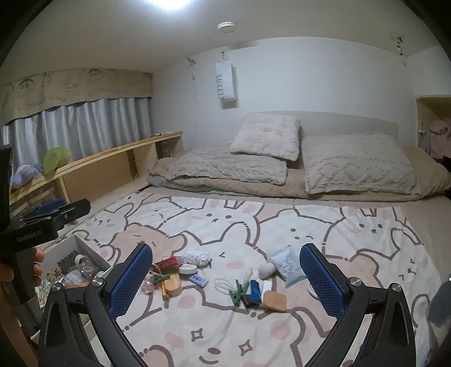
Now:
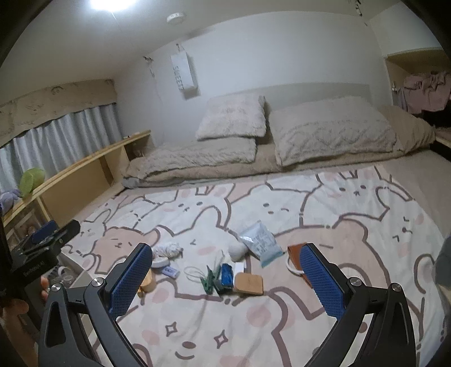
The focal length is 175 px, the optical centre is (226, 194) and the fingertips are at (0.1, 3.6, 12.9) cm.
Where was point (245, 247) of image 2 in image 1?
[274, 268]
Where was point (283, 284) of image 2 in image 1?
[303, 304]
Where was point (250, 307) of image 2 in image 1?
[273, 321]
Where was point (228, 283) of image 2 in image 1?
[257, 298]
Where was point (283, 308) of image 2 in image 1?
[302, 325]
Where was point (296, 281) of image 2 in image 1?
[314, 303]
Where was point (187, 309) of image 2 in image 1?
[214, 318]
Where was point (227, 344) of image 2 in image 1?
[250, 352]
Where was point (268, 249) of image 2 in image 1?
[294, 272]
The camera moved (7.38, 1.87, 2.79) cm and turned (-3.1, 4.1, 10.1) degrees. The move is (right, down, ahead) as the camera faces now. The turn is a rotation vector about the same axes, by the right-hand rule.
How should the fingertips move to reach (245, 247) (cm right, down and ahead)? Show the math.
Same point in image 1: (274, 268)
Lens distortion: too large to triangulate
Depth by eye ≈ 37.8 cm
Right of the camera ≈ 4.2 cm
Down from the camera ≈ 11.9 cm
From the fingertips = (right, down, depth) − fingertips = (4.2, 11.9, 37.8) − (0.1, 3.6, 12.9) = (4.1, 8.3, 24.9) cm
Between the fingers? no
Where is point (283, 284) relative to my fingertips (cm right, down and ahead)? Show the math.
Same point in image 1: (303, 304)
Lens distortion: too large to triangulate
Depth by eye ≈ 29.4 cm
Right of the camera ≈ 10.9 cm
Down from the camera ≈ 17.3 cm
From the fingertips = (right, down, depth) − fingertips = (10.9, 17.3, 29.4) − (0.1, 3.6, 12.9) = (10.8, 13.7, 16.5) cm
Between the fingers? no
